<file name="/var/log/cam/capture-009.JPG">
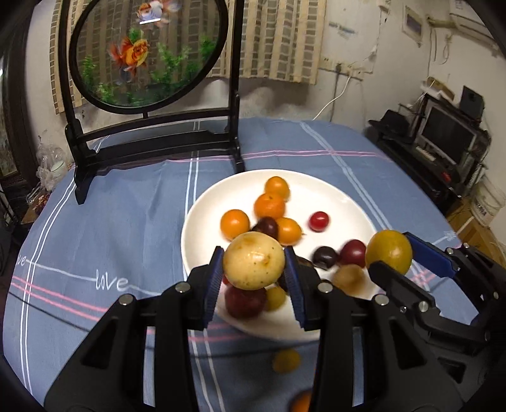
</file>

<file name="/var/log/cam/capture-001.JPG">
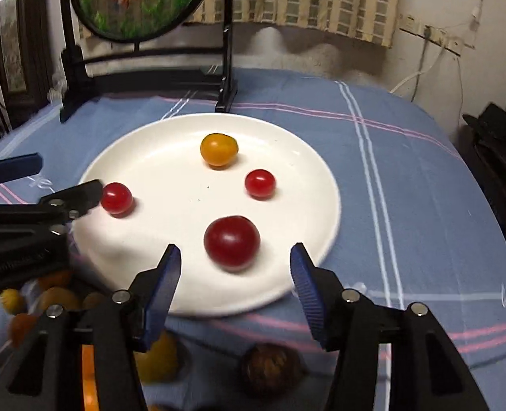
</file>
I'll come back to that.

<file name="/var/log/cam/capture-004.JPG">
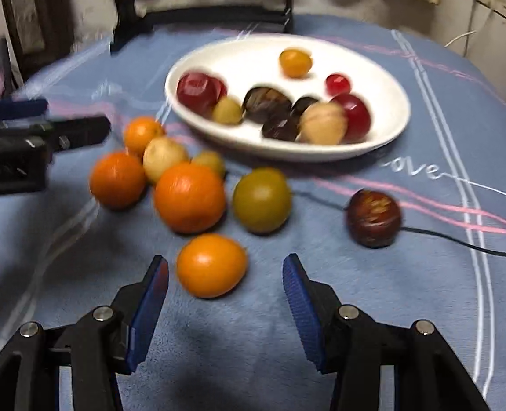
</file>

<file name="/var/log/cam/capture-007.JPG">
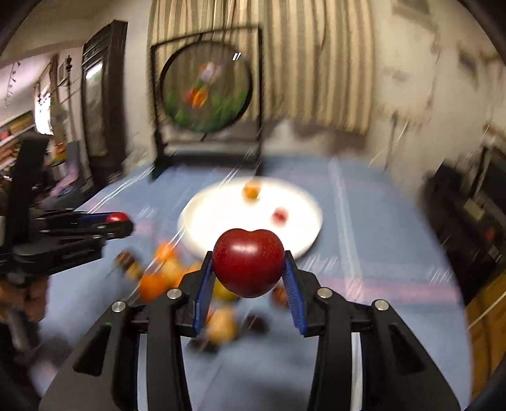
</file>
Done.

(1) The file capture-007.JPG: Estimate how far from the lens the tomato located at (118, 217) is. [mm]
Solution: roughly 188 mm
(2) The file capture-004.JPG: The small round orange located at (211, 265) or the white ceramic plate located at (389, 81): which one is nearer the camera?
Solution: the small round orange
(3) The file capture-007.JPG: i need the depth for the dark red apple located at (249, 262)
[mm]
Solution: roughly 95 mm
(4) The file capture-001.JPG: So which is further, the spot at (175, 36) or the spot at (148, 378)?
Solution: the spot at (175, 36)
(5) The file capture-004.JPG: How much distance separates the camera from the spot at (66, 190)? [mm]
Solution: roughly 198 mm
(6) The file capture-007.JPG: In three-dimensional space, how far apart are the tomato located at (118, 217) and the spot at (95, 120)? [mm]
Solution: roughly 1712 mm
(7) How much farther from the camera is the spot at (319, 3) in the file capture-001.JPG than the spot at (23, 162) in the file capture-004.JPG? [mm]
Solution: 574 mm
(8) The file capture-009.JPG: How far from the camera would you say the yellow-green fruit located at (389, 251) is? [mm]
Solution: roughly 103 mm
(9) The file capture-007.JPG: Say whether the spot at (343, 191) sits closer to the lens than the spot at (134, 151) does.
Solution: yes
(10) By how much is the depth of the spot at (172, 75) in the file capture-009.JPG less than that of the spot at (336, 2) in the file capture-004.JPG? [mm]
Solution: 532 mm
